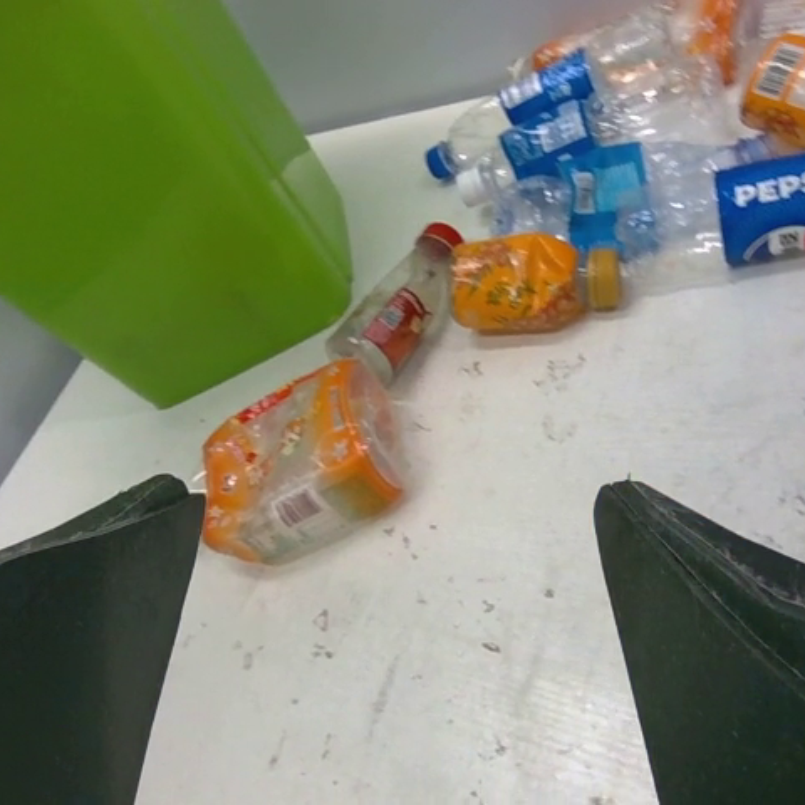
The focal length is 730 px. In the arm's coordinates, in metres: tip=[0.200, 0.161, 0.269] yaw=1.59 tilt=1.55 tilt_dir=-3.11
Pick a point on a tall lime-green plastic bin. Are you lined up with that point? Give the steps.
Tall lime-green plastic bin: pixel (66, 133)
Where the gripper would land if lowered vertically: (671, 760)
Offset right in the image ≈ -0.261 m
Offset up in the image ≈ 0.357 m
Image right, in the arm's axes = (cos(yaw), sin(yaw)) = (cos(1.59), sin(1.59)) = (-0.019, 1.000)
Image up, in the arm's axes = (-sin(yaw), cos(yaw)) = (-1.000, -0.019)
Move = offset right × image right + offset up × image up = -0.261 × (-0.019, 1.000) + 0.357 × (-1.000, -0.019) = (-0.352, -0.268) m
New position = tip + move = (0.200, 0.161) + (-0.352, -0.268) = (-0.152, -0.107) m
Distance to move = √((-0.352)² + (-0.268)²) = 0.442 m
Lined up (within 0.02 m)? 0.442 ≥ 0.02, so no
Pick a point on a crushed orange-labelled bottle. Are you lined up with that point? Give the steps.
Crushed orange-labelled bottle: pixel (302, 457)
Where the gripper would land if lowered vertically: (671, 760)
Offset right in the image ≈ -0.184 m
Offset up in the image ≈ 0.192 m
Image right, in the arm's axes = (cos(yaw), sin(yaw)) = (cos(1.59), sin(1.59)) = (-0.019, 1.000)
Image up, in the arm's axes = (-sin(yaw), cos(yaw)) = (-1.000, -0.019)
Move = offset right × image right + offset up × image up = -0.184 × (-0.019, 1.000) + 0.192 × (-1.000, -0.019) = (-0.189, -0.188) m
New position = tip + move = (0.200, 0.161) + (-0.189, -0.188) = (0.011, -0.027) m
Distance to move = √((-0.189)² + (-0.188)²) = 0.267 m
Lined up (within 0.02 m)? 0.267 ≥ 0.02, so no
